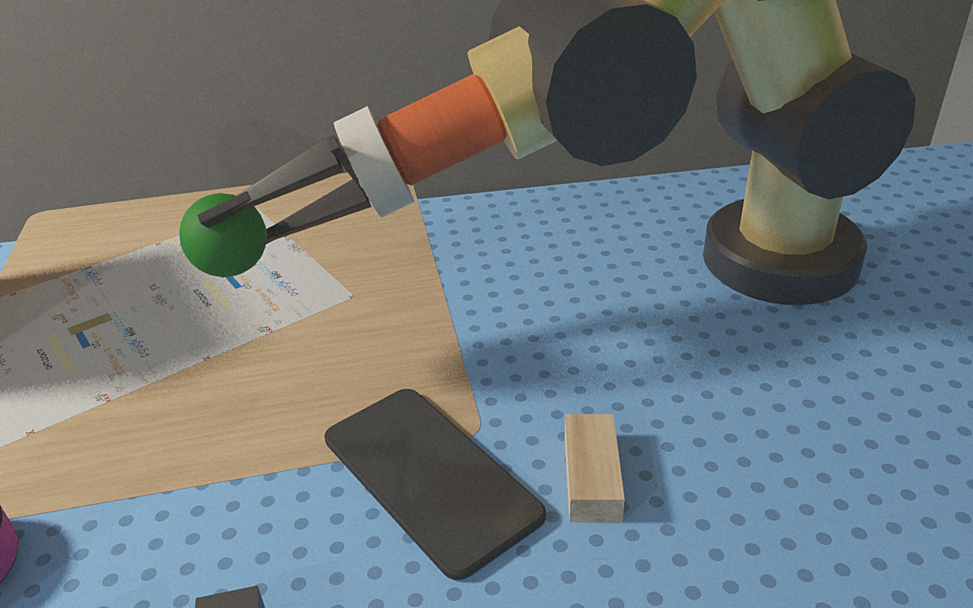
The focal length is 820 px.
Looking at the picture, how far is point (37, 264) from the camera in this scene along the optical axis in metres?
0.793

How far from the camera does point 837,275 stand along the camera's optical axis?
676mm

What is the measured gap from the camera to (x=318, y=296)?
72.9 centimetres

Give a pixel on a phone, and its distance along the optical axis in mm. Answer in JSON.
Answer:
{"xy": [435, 482], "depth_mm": 537}

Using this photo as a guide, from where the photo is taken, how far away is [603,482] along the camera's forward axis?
51.5 cm

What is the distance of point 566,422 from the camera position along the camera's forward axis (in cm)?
55.9

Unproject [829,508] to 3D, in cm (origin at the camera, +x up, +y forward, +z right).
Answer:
(-13.0, 51.8, 21.7)

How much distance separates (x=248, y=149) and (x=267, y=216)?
0.374m

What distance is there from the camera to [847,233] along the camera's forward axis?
0.716m

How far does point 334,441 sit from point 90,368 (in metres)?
0.235

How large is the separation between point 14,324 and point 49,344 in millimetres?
54

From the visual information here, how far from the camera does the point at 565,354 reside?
65.2cm

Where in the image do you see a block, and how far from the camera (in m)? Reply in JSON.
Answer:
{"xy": [593, 469], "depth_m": 0.524}

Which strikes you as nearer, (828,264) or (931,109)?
(828,264)

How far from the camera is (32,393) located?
0.638 m

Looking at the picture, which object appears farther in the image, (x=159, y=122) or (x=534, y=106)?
(x=159, y=122)

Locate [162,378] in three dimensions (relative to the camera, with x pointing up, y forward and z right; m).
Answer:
(-0.059, 0.647, -0.256)

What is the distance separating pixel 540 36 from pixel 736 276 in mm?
298

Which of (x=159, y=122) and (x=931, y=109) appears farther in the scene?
(x=931, y=109)
